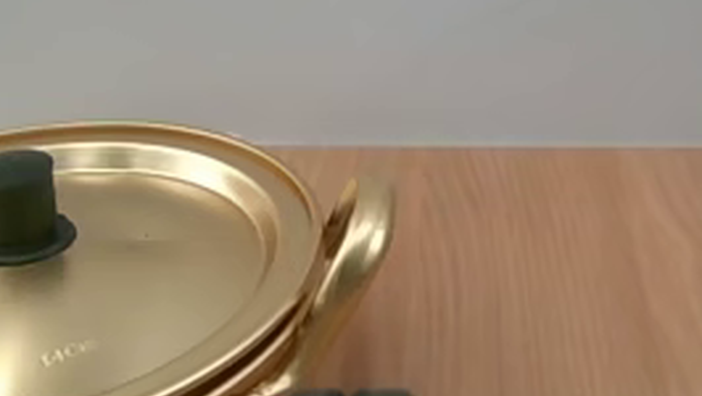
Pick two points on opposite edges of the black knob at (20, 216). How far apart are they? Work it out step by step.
Real size ≈ 3.0 cm
Opposite edges: (12, 152), (27, 262)
Apparent size = √((27 − 12)² + (262 − 152)²) = 111 px
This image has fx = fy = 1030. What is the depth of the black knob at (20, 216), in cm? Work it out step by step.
Distance from the camera = focal length × real size ÷ apparent size = 1030 × 3.0 ÷ 111 = 27.8 cm
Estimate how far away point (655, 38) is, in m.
0.48
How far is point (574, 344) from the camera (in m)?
0.37
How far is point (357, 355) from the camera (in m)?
0.37
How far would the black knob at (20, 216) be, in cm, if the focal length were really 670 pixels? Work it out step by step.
Distance from the camera = focal length × real size ÷ apparent size = 670 × 3.0 ÷ 111 = 18.1 cm
